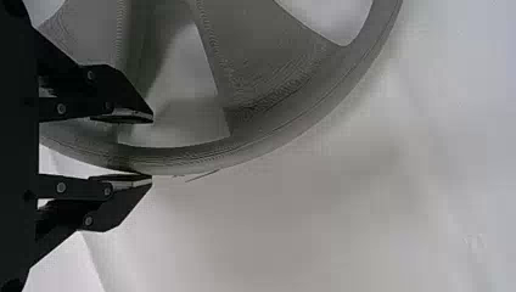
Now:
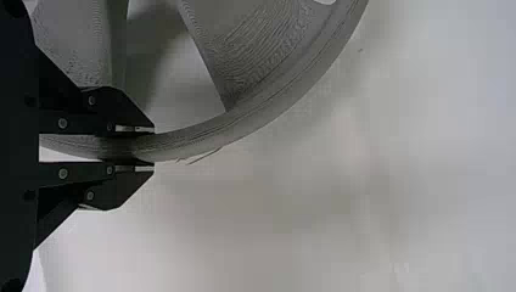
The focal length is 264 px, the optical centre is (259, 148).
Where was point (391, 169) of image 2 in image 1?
[450, 134]
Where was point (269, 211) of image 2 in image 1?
[324, 199]
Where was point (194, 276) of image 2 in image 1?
[256, 278]
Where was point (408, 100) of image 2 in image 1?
[458, 55]
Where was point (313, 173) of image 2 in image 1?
[365, 152]
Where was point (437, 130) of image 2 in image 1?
[497, 83]
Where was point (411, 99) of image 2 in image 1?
[462, 53]
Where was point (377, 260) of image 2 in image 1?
[449, 235]
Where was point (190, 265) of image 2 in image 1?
[251, 268]
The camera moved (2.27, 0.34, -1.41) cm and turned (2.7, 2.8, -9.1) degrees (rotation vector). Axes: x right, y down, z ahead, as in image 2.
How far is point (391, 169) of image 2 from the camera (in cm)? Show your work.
In image 1: (450, 134)
Lens distortion: small
Corrected for the turn = (450, 134) rotated by (-2.7, -2.8, 9.1) degrees = (430, 175)
Shift in x = 430 − 391 = 39 px
Pixels from centre = 430 − 259 = 171 px
Depth = (focal length × move right − pixels from centre × move ahead) ÷ shift = (264 × 2.27 − 171 × (-1.41)) ÷ 39 = (599.28 − (-241.11)) ÷ 39 = 840.39 ÷ 39 = 21.5 cm
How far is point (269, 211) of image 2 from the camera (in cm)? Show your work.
In image 1: (324, 199)
Lens distortion: small
Corrected for the turn = (324, 199) rotated by (-2.7, -2.8, 9.1) degrees = (301, 220)
Shift in x = 301 − 269 = 32 px
Pixels from centre = 301 − 259 = 42 px
Depth = (focal length × move right − pixels from centre × move ahead) ÷ shift = (264 × 2.27 − 42 × (-1.41)) ÷ 32 = (599.28 − (-59.22)) ÷ 32 = 658.5 ÷ 32 = 20.6 cm
